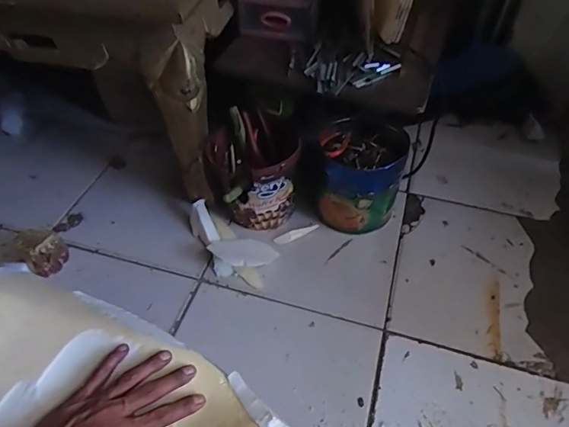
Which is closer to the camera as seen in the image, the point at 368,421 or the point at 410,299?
the point at 368,421

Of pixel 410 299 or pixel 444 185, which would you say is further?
pixel 444 185

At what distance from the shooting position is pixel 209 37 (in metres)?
0.663

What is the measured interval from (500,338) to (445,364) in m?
0.101

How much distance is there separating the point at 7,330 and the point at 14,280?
0.292 feet

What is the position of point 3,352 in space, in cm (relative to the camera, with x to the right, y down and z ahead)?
(-31.5, 15.6, 48.7)

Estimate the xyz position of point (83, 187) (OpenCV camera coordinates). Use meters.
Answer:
(-0.396, -0.052, 0.855)

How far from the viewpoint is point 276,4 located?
70.3cm

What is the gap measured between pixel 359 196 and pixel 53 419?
0.494m

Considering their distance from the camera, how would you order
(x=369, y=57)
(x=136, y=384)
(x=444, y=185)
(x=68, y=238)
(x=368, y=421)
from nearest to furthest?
(x=136, y=384) < (x=368, y=421) < (x=369, y=57) < (x=68, y=238) < (x=444, y=185)

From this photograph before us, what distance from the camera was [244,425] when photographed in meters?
0.456

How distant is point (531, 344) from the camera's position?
24.99 inches

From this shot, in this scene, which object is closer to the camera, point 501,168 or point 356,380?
point 356,380

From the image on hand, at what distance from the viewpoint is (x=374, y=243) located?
75.3 centimetres

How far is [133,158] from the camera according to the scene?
0.873 metres

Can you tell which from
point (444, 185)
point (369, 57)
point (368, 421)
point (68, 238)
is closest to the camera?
point (368, 421)

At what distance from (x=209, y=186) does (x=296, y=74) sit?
0.241 meters

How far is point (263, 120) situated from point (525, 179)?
531mm

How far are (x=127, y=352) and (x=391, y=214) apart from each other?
1.630ft

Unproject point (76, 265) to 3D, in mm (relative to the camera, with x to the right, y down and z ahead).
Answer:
(-343, 86, 716)

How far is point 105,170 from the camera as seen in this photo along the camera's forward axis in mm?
873

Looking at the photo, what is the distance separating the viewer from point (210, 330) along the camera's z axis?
0.640 metres

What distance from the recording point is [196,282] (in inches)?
27.69
